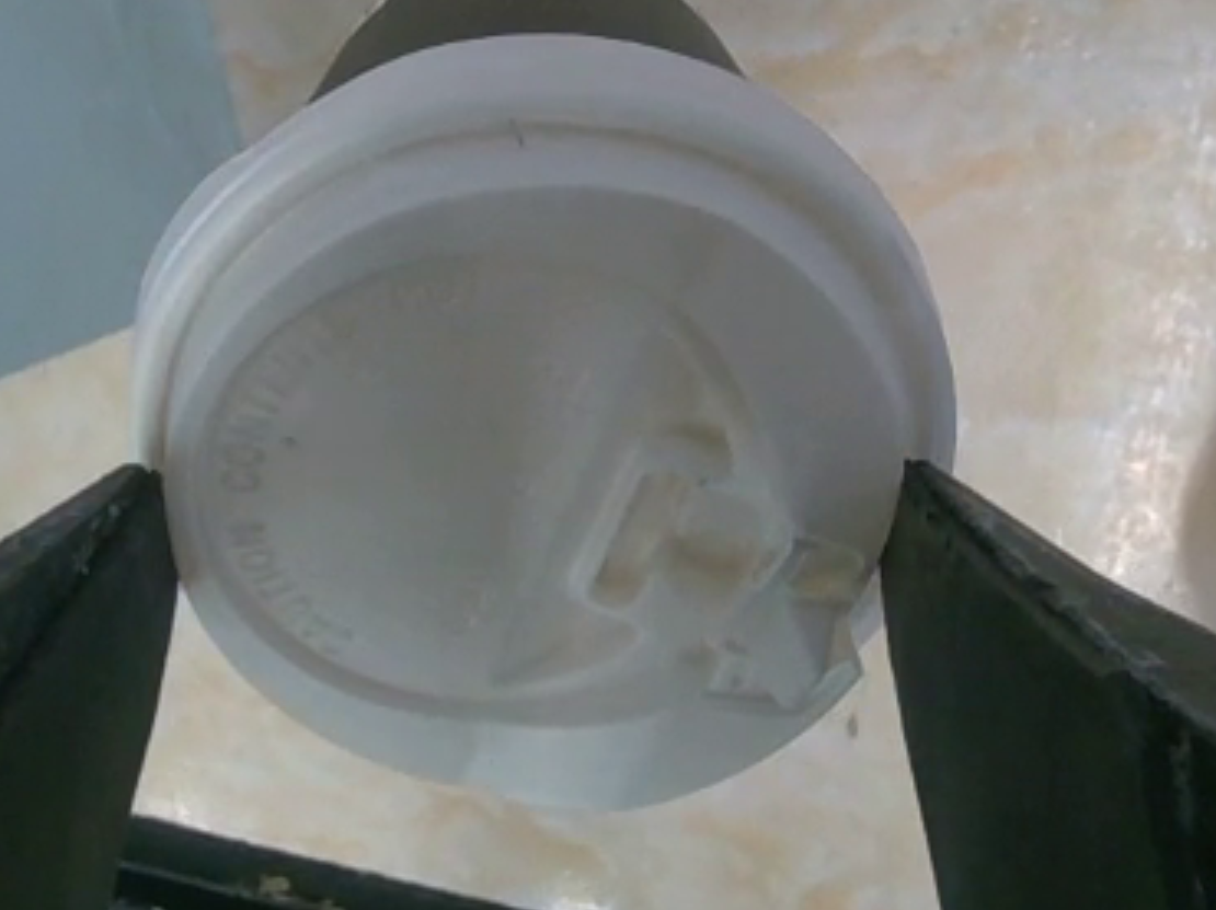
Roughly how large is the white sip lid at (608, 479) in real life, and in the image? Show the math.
Real size ~ 8.3 cm
Opposite edges: (267, 138), (834, 705)
Apparent size = sqrt((834 - 267)**2 + (705 - 138)**2) = 802 px
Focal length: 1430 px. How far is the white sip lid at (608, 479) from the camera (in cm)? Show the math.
Distance = focal length * real size / apparent size = 1430 * 8.3 / 802 = 14.8 cm
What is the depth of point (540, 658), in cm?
14.8
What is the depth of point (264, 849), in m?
0.47
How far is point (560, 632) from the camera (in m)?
0.15
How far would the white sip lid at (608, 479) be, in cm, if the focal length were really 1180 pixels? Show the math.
Distance = focal length * real size / apparent size = 1180 * 8.3 / 802 = 12.2 cm
